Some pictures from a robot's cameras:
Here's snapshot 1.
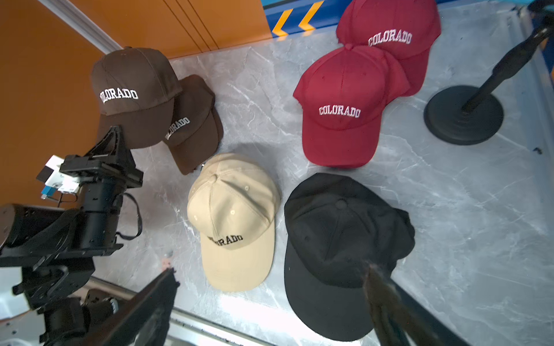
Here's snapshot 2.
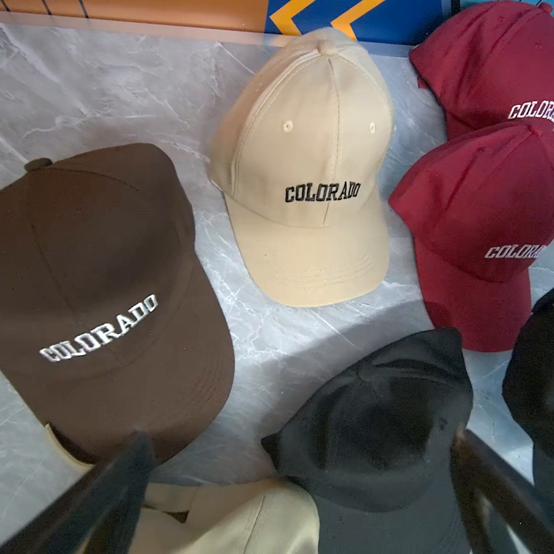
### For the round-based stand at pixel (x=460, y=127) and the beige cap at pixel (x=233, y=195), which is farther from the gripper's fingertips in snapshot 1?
round-based stand

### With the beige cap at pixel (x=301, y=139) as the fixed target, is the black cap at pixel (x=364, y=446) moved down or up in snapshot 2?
up

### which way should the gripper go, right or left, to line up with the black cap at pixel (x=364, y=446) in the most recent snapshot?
right

